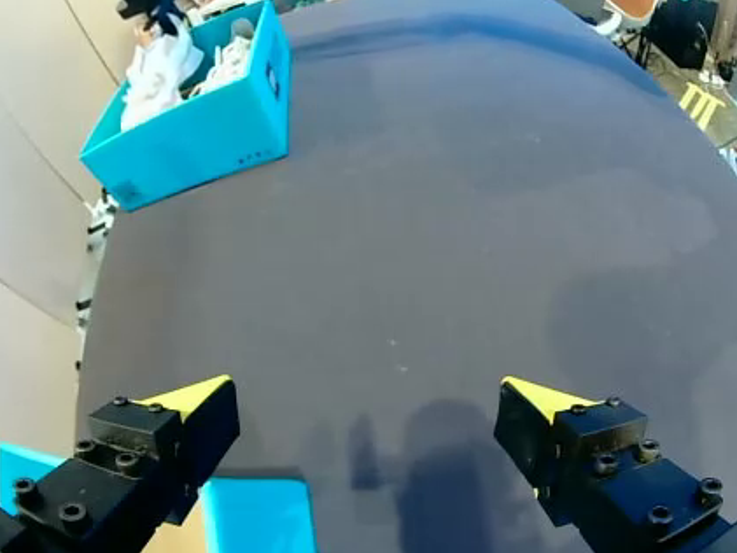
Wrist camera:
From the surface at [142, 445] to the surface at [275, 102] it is 20.2 inches.
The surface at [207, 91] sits 14.8 inches from the camera.
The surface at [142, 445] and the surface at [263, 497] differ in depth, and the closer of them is the surface at [142, 445].
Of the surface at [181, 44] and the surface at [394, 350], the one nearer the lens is the surface at [394, 350].
